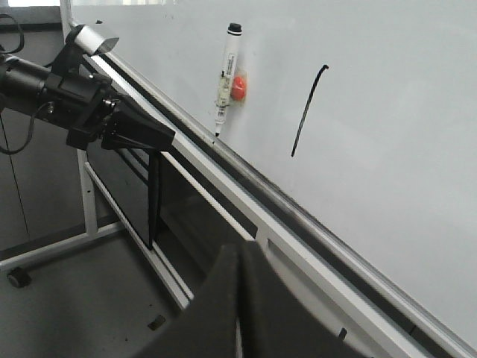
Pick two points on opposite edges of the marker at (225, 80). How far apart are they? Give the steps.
Physical size ≈ 13.3 cm
Edge pixels: (216, 136), (235, 23)
Apparent size = √((235 − 216)² + (136 − 23)²) = 115 px
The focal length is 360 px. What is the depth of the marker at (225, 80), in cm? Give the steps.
Depth = focal length × physical size / apparent size = 360 × 13.3 / 115 = 41.6 cm
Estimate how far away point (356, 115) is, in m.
0.309
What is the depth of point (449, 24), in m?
0.238
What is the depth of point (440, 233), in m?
0.278
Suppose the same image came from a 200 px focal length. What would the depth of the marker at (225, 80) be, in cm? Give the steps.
Depth = focal length × physical size / apparent size = 200 × 13.3 / 115 = 23.1 cm
